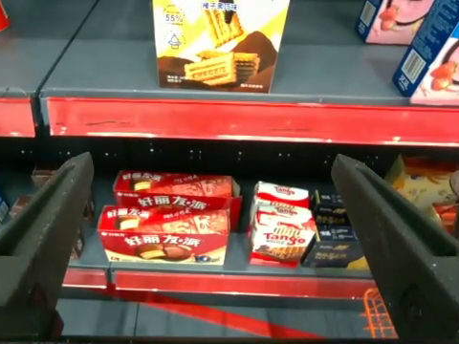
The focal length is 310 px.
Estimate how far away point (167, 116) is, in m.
0.327
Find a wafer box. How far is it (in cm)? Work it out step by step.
Position in the image: (218, 34)
Endpoints: (156, 46), (279, 46)
Size in the image = 279 - 156 = 123 px
Actual size ≈ 11.8 cm
Depth = focal length · actual size / size in the image = 310 · 11.8 / 123 = 29.7 cm
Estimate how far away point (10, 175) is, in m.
0.806
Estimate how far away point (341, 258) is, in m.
0.679
